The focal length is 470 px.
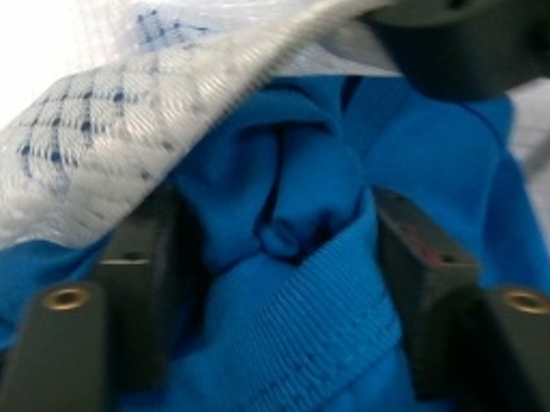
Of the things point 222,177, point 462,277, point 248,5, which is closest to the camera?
point 462,277

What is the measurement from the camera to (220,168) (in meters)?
0.093

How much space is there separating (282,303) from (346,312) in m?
0.010

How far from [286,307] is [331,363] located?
11 millimetres

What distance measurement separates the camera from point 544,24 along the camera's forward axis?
3.26 inches

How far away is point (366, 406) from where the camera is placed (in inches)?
2.87

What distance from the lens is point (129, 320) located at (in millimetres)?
68

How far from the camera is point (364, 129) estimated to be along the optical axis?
0.359 ft

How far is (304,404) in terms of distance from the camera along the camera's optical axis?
71 millimetres

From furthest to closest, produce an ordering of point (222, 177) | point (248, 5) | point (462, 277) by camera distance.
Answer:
point (248, 5), point (222, 177), point (462, 277)

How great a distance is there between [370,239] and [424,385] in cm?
2.6

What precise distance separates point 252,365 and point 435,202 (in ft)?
0.211

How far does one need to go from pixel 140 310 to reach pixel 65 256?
0.032 m

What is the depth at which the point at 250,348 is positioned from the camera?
7.6 centimetres

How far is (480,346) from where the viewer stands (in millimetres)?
67

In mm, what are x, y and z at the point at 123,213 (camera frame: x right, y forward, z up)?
(-29, 87, -1)

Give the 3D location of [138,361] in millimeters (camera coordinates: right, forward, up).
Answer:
(-21, 69, -24)

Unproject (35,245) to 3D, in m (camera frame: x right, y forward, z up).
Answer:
(-0.049, 0.090, -0.008)

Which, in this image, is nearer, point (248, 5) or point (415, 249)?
point (415, 249)

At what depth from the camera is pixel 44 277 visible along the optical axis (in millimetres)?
89

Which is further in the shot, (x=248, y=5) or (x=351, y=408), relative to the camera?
(x=248, y=5)

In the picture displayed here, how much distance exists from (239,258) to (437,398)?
0.127ft

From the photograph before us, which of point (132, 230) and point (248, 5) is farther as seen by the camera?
point (248, 5)
